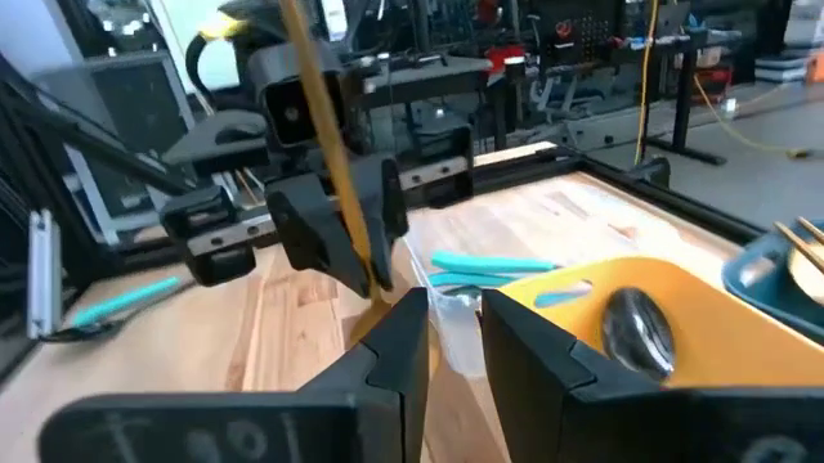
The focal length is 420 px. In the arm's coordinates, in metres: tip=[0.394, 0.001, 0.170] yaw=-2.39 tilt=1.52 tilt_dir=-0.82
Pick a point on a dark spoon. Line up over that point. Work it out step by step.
Dark spoon: at (639, 327)
Spot straight below the gripper: below the picture
Offset right in the picture ≈ 0.116 m
Offset up in the picture ≈ 0.131 m
Picture right, in the arm's axes = (cos(yaw), sin(yaw)) = (cos(-2.39), sin(-2.39)) = (-0.731, -0.683)
Picture up, in the arm's axes = (-sin(yaw), cos(yaw)) = (0.683, -0.731)
Move = offset right · picture right + offset up · picture up = 0.116 · (-0.731, -0.683) + 0.131 · (0.683, -0.731) = (0.005, -0.175) m
New position = tip + move = (0.394, 0.001) + (0.005, -0.175) = (0.399, -0.174) m
Length of the move = √(0.005² + (-0.175)²) = 0.175 m
Lined up already (within 0.02 m)? 0.175 ≥ 0.02, so no
